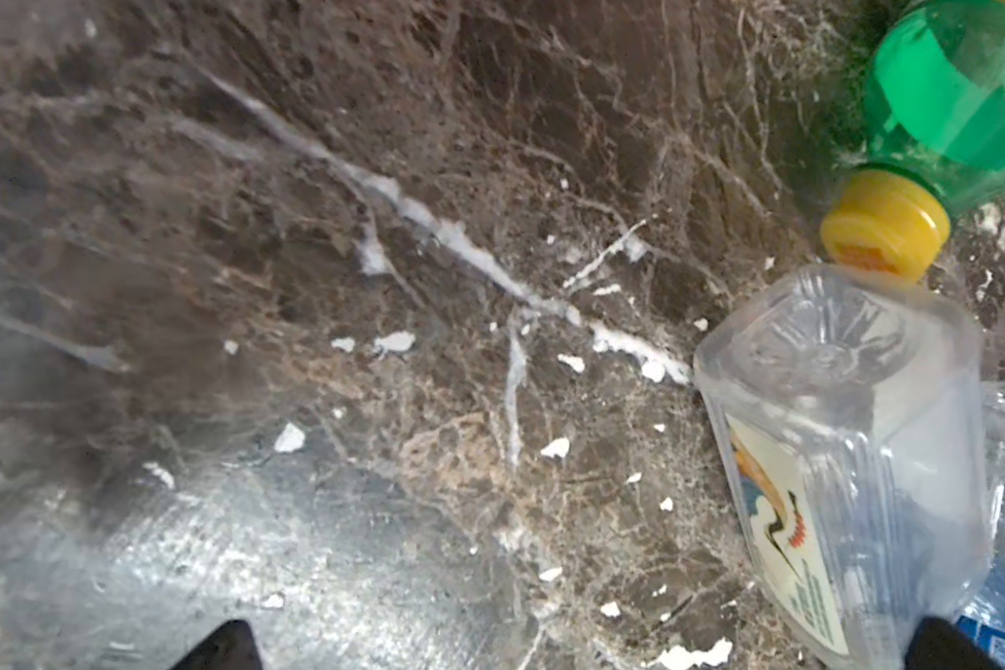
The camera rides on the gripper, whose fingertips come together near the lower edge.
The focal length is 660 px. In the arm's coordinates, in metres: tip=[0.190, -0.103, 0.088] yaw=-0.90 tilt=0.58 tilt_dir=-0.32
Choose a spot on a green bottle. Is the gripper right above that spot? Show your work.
Green bottle: pixel (1004, 59)
Spot straight below the gripper: (411, 451)
Offset right in the picture ≈ 0.147 m
Offset up in the picture ≈ 0.092 m
Picture right, in the arm's axes = (cos(yaw), sin(yaw)) = (cos(-0.90), sin(-0.90)) = (0.622, -0.783)
Picture up, in the arm's axes = (-sin(yaw), cos(yaw)) = (0.783, 0.622)
Move = offset right × picture right + offset up × picture up = 0.147 × (0.622, -0.783) + 0.092 × (0.783, 0.622) = (0.163, -0.058) m
New position = tip + move = (0.190, -0.103) + (0.163, -0.058) = (0.353, -0.161) m
Distance to move = √(0.163² + (-0.058)²) = 0.173 m
Lined up (within 0.02 m)? 0.173 ≥ 0.02, so no
